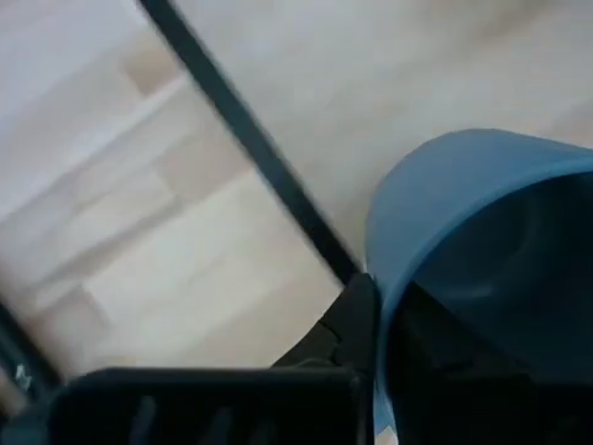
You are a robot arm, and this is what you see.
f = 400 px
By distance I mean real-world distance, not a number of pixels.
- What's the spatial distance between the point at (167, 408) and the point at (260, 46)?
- 333 millimetres
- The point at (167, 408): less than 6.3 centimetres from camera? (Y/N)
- Y
